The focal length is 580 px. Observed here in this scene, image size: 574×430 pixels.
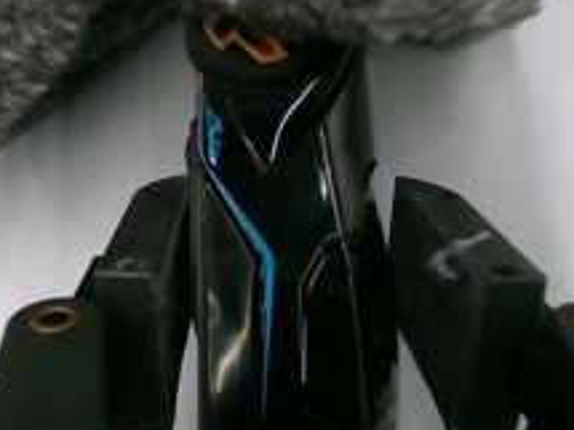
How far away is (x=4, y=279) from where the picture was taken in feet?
0.447

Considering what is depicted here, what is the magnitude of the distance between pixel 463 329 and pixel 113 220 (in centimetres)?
9.6

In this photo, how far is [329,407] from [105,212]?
0.090 meters

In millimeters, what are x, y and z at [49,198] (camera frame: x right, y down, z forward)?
(-60, -4, 142)

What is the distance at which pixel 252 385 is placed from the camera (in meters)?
0.071

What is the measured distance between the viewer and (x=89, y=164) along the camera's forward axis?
0.478ft

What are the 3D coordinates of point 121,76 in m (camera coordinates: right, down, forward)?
(-0.045, -0.038, 0.152)

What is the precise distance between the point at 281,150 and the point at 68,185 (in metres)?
0.088

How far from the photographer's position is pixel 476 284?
0.227 feet

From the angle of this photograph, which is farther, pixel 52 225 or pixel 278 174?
pixel 52 225

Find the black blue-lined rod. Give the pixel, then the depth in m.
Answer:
(265, 249), 0.074 m

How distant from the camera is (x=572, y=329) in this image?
0.221ft

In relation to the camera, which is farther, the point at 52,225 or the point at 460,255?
the point at 52,225

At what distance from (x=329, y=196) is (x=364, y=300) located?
1.4cm

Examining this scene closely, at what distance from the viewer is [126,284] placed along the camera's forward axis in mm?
67

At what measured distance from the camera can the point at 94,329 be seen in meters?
0.062

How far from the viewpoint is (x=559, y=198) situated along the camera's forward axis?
0.508ft
